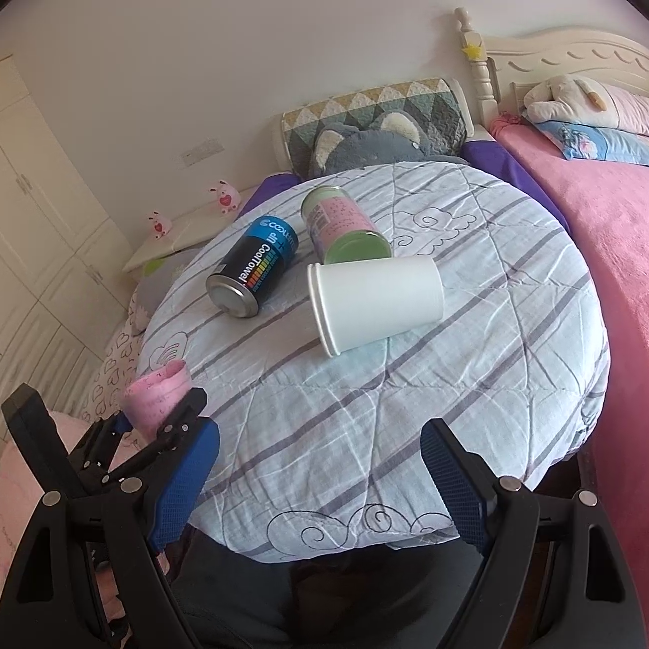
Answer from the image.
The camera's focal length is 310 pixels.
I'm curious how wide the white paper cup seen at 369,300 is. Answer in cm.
Best guess: 5.7 cm.

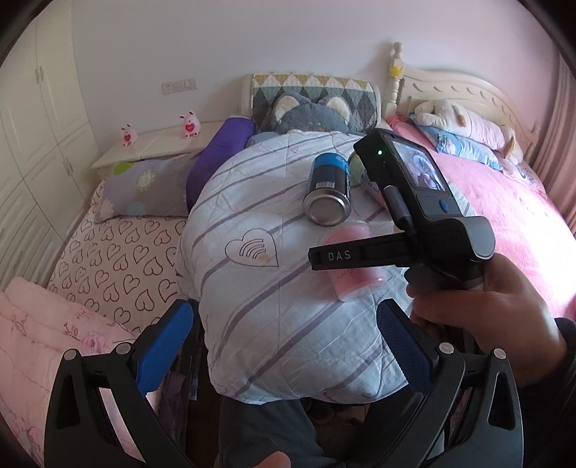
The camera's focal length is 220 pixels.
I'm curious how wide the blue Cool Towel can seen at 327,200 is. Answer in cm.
Best guess: 5.8 cm.

